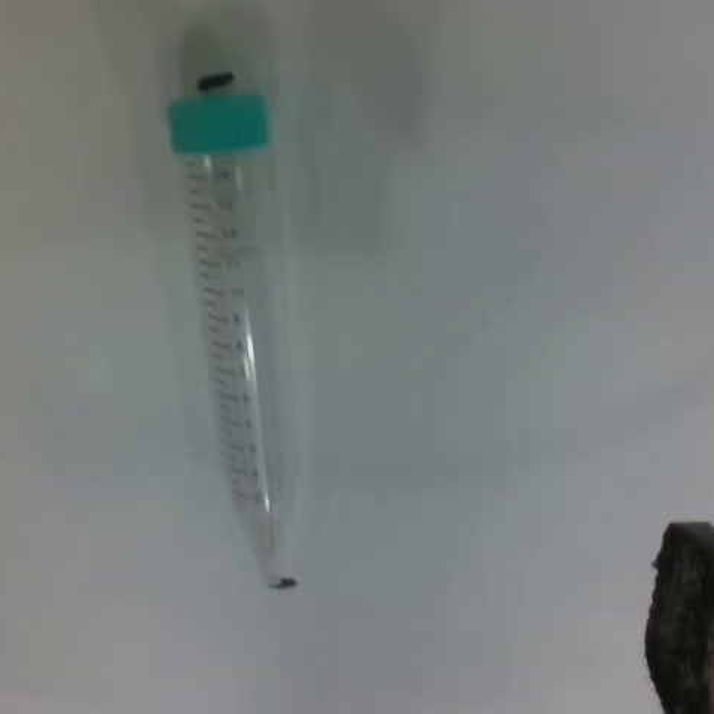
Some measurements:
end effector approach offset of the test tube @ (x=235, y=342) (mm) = 108
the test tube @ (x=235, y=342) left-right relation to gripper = left
